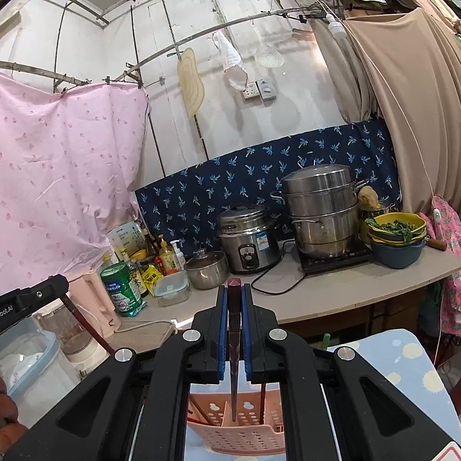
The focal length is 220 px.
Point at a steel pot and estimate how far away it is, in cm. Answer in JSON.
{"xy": [207, 269], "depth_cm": 88.1}
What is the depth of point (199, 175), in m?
1.114
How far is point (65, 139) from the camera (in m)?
0.715
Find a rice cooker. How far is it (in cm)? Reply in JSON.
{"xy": [250, 245], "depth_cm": 88.0}
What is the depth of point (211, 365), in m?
0.061
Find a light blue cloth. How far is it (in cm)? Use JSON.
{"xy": [394, 353], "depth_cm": 35.5}
